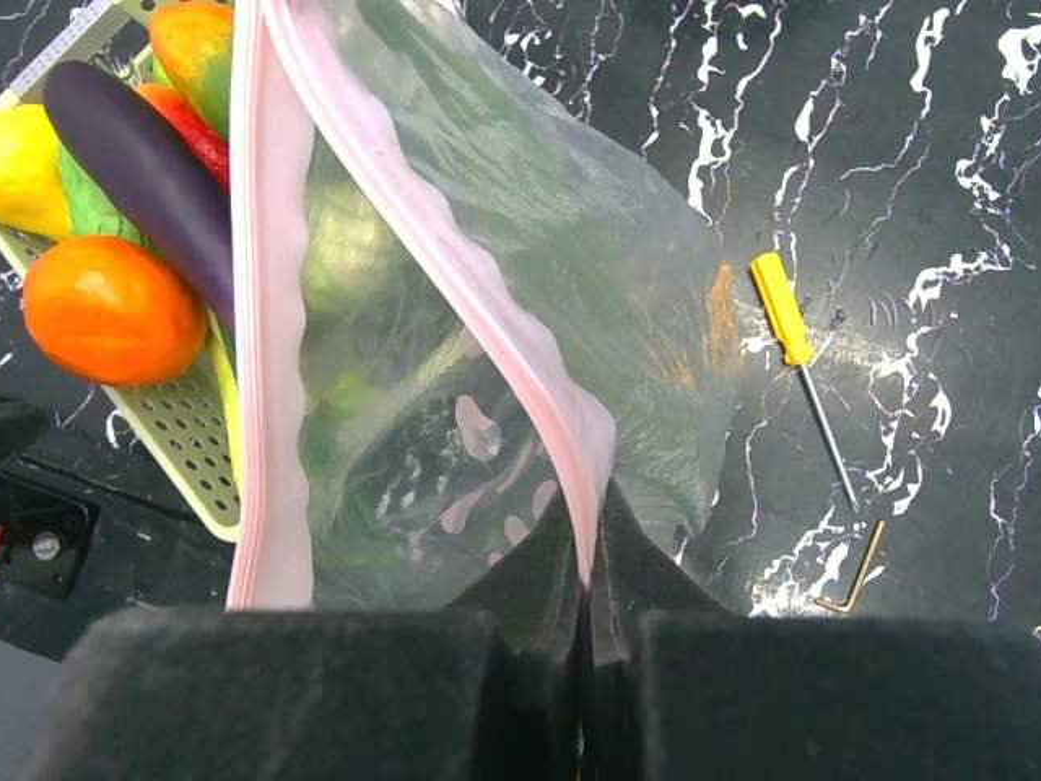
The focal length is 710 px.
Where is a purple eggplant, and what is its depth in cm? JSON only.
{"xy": [122, 142], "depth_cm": 33.7}
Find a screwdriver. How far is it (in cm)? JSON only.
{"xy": [770, 275], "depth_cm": 41.8}
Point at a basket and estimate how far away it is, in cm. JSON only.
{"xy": [171, 410], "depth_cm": 40.9}
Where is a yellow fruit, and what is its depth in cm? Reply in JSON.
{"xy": [4, 145], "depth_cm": 37.5}
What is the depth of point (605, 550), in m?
0.10
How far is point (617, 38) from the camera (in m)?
0.45
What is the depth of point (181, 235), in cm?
34.7
